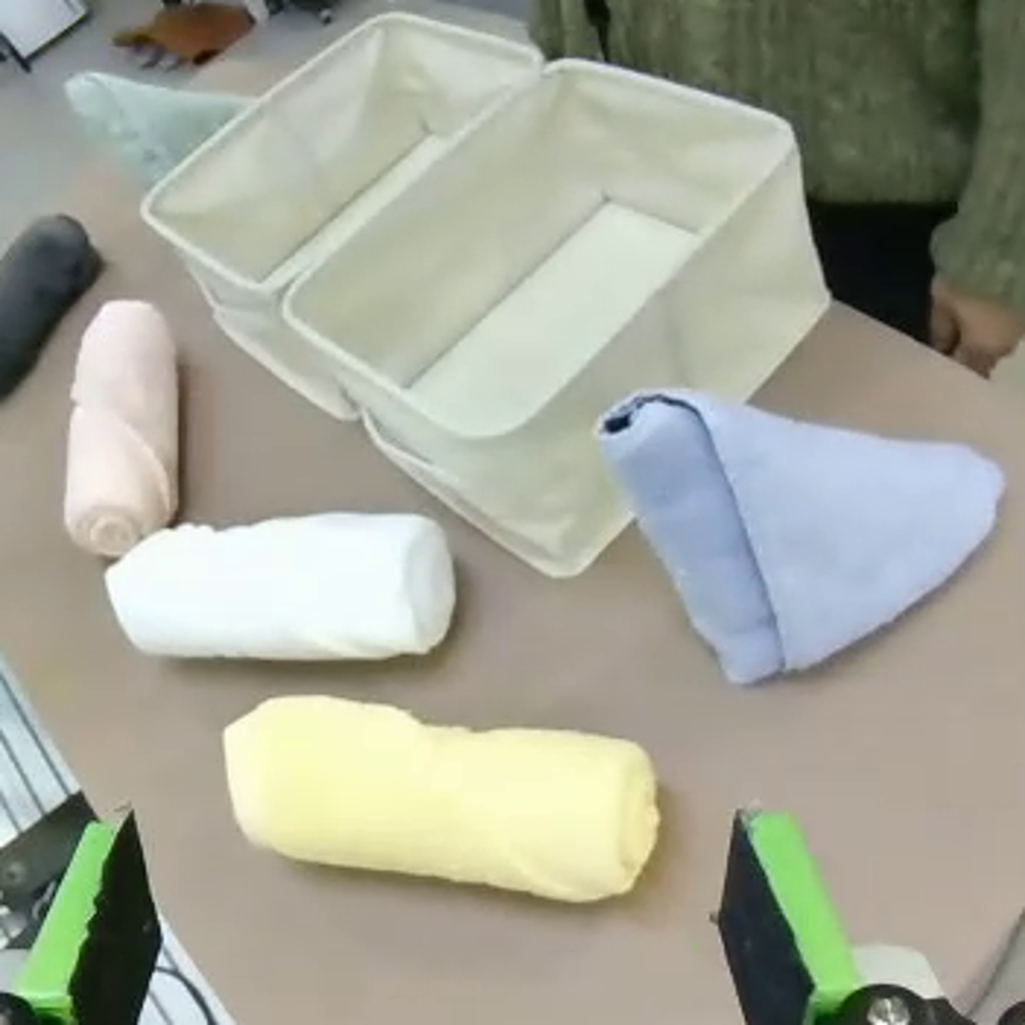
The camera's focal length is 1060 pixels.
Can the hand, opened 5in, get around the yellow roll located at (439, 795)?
yes
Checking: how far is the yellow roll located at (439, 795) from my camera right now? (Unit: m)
Somewhere near 0.517m.
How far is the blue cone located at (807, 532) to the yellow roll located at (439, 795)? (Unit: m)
Somewhere around 0.221m.
